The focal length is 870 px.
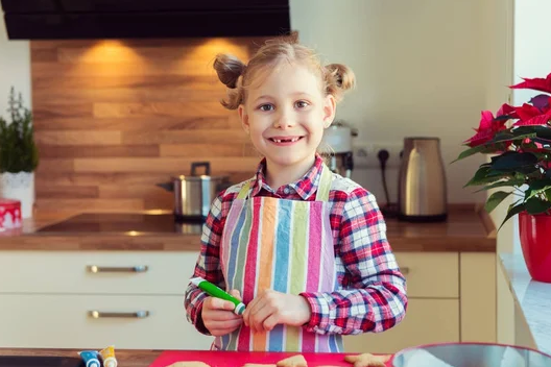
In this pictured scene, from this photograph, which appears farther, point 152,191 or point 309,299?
point 152,191

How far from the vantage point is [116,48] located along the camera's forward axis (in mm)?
3033

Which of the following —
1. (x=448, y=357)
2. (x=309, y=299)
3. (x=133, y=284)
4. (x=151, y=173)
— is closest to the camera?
(x=448, y=357)

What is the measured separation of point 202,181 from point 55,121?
65cm

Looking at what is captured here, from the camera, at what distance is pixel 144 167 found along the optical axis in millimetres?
3064

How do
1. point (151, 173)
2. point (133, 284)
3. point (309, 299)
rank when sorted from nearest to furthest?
1. point (309, 299)
2. point (133, 284)
3. point (151, 173)

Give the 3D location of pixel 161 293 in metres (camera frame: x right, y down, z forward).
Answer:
(-0.33, 0.32, 2.52)

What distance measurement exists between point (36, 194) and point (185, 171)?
0.55 metres

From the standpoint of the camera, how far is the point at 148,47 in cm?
302

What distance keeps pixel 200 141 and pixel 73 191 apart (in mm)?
498

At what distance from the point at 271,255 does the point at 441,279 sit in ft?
3.57

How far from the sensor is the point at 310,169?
1.49 m

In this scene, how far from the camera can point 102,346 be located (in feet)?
8.50

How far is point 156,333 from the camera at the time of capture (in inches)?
99.4

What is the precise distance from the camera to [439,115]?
115 inches

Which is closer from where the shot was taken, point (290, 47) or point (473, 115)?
point (290, 47)

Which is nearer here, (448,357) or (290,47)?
(448,357)

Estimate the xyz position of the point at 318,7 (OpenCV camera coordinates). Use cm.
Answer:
(15, -59, 295)

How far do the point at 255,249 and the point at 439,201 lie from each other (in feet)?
4.49

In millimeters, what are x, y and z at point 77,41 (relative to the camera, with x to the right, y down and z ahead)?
(-688, -496, 3046)

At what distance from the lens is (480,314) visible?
2408mm

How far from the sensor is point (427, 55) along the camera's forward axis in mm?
2921

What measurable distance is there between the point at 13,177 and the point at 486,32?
164cm
